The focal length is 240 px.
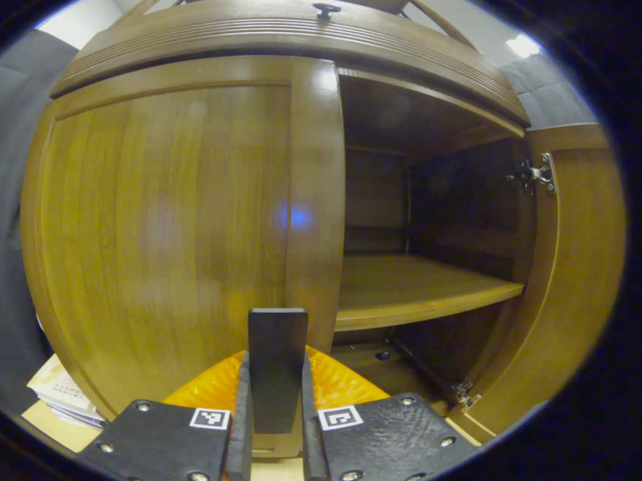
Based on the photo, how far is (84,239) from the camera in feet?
0.353

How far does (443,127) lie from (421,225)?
0.978 feet

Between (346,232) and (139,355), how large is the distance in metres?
0.478

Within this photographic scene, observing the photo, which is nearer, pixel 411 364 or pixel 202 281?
pixel 202 281

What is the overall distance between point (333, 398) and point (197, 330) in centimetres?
11.3

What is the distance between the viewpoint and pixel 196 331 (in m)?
0.140

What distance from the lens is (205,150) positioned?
12.7cm

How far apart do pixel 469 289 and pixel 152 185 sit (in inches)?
13.18

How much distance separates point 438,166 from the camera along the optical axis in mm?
435

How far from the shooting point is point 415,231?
545 mm

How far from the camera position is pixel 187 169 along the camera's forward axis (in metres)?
0.126

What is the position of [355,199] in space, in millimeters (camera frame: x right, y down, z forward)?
(83, -106, 538)

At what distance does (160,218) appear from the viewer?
125 mm

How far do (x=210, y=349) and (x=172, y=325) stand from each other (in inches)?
1.37

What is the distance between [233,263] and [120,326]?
116 mm

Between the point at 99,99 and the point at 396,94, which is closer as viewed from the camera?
the point at 99,99

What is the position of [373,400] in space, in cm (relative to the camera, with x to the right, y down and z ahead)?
(2.7, 7.5, 7.6)

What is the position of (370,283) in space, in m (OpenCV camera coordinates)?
(0.061, 0.058, 0.278)

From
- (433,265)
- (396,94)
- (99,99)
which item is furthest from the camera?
(433,265)

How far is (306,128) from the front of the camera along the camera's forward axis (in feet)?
0.464

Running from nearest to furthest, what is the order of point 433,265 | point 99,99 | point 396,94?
1. point 99,99
2. point 396,94
3. point 433,265

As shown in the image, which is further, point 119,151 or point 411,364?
point 411,364

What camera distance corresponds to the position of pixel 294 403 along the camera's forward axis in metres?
0.109
